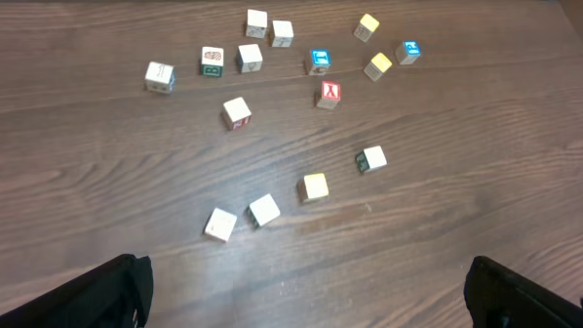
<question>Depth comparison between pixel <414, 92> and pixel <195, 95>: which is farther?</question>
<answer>pixel <414, 92></answer>
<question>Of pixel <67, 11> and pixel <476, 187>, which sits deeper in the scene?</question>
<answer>pixel <476, 187></answer>
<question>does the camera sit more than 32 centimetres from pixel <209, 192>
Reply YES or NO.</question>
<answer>YES</answer>
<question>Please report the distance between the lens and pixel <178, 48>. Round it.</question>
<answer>approx. 48 centimetres</answer>
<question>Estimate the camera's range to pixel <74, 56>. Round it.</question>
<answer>approx. 44 centimetres</answer>
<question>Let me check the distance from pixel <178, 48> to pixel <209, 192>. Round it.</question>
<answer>approx. 23 centimetres</answer>
